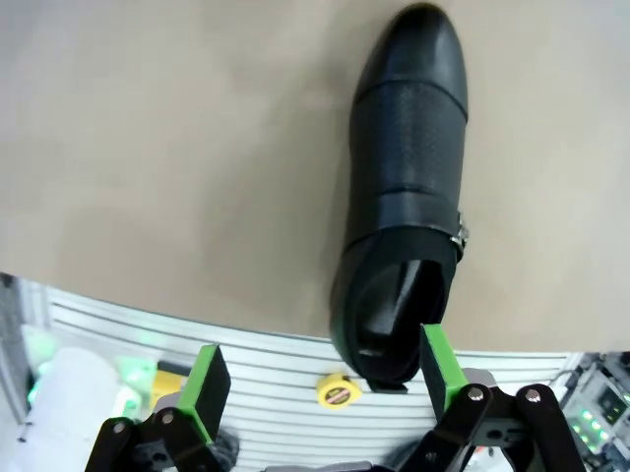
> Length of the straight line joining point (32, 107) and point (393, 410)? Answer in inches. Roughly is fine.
Looks like 26 inches.
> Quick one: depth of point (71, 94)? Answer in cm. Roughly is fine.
It's roughly 21 centimeters from the lens.
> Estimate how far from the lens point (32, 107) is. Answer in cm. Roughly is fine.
Close to 21 centimeters.
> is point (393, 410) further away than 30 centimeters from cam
yes
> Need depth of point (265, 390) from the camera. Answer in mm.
Around 519 millimeters.
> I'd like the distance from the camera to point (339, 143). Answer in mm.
Roughly 257 millimeters.
